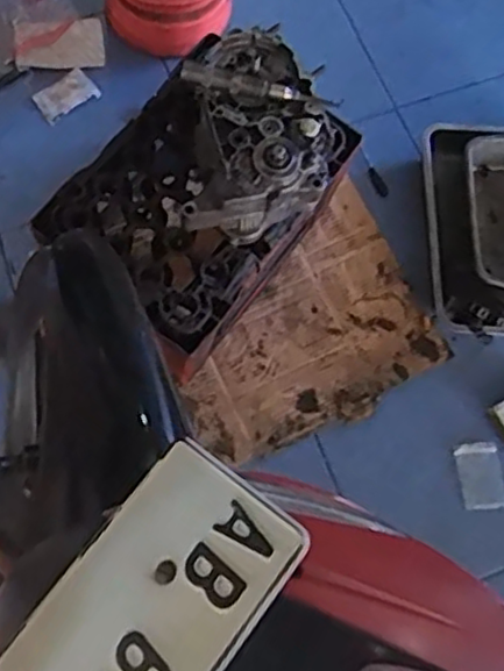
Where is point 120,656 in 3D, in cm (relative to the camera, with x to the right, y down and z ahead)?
(-6.7, 15.6, 40.3)

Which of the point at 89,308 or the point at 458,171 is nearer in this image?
the point at 89,308

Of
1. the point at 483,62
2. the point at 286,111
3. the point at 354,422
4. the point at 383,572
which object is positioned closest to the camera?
the point at 383,572

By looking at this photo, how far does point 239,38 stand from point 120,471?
0.65 metres

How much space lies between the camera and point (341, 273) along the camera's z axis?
1418mm

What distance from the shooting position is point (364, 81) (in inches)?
62.02

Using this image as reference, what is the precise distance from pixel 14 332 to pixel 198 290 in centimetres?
32.2

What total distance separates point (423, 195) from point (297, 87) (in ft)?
1.62

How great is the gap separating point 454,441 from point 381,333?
8.59 inches

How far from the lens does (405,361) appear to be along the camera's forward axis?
4.496 feet

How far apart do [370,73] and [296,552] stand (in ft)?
4.46

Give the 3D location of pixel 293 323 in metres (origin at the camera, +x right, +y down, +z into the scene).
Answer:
(0.073, -0.027, 1.386)

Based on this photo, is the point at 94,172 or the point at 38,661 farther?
the point at 94,172

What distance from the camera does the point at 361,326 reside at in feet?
4.57

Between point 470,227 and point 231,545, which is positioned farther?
point 470,227

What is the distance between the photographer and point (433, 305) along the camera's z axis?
138.8cm

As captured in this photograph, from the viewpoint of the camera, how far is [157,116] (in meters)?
1.21

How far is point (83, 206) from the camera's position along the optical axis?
109.1cm

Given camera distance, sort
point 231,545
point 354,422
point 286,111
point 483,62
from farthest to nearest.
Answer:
point 483,62
point 354,422
point 286,111
point 231,545

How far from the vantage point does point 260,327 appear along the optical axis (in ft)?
4.51

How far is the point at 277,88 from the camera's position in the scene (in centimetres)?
99.9

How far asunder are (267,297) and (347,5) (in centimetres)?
70.3

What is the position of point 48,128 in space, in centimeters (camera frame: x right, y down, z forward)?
(-41.2, -41.7, 144.5)
